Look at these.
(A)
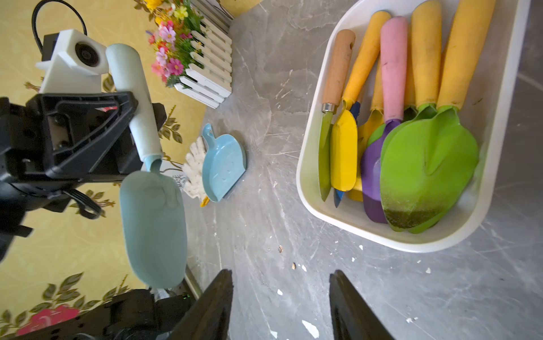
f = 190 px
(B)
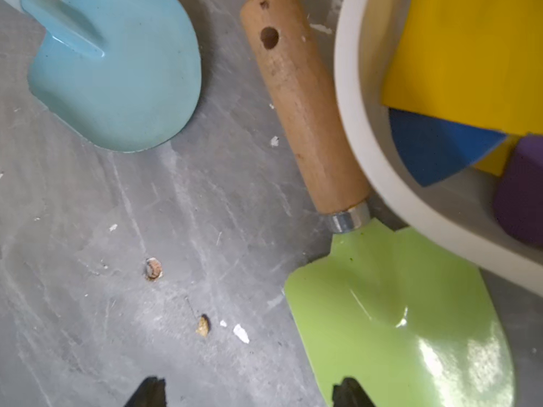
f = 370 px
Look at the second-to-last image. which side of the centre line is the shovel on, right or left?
Right
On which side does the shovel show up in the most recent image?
Left
